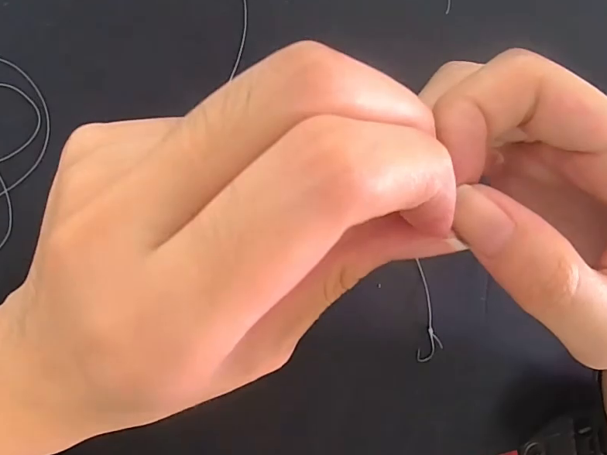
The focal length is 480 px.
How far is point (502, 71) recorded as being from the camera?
9.7cm

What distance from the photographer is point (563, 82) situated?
0.304 feet

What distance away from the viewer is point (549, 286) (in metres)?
0.091

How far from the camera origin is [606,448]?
0.179m

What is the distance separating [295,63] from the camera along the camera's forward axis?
6.9 centimetres

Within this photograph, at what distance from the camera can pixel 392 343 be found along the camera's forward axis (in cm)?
20.7

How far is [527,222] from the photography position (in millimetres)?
95
